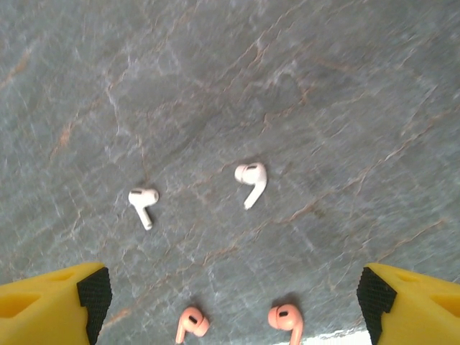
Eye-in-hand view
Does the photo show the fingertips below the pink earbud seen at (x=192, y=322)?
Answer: No.
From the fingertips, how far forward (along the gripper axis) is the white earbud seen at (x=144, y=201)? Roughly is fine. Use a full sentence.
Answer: Measured along the approach axis, the fingertips are short of the white earbud seen at (x=144, y=201) by 0.12 m.
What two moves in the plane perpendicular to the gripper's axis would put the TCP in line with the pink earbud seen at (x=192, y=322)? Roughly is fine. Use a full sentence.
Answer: Lining up the fingers on the pink earbud seen at (x=192, y=322) means moving them 0.03 m left and 0.11 m down.
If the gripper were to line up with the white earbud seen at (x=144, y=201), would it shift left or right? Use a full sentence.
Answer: Measured against the claw, the white earbud seen at (x=144, y=201) lies left.
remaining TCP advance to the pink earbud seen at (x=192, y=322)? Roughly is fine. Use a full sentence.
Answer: Along the gripper's pointing direction, the pink earbud seen at (x=192, y=322) lies ahead of the fingertips by 0.06 m.
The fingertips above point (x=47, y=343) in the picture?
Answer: Yes.
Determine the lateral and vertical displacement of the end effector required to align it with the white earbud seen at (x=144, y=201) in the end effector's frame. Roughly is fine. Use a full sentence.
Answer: The sideways and vertical offset from the gripper's axis to the white earbud seen at (x=144, y=201) is 0.07 m left and 0.05 m down.
